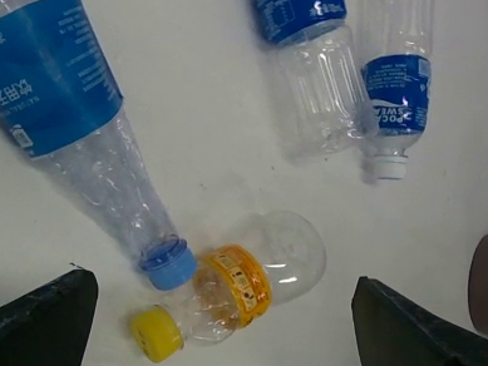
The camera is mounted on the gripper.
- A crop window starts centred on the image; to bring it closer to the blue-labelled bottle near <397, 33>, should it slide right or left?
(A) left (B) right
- B
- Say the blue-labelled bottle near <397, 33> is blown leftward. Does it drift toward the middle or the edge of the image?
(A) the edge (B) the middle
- B
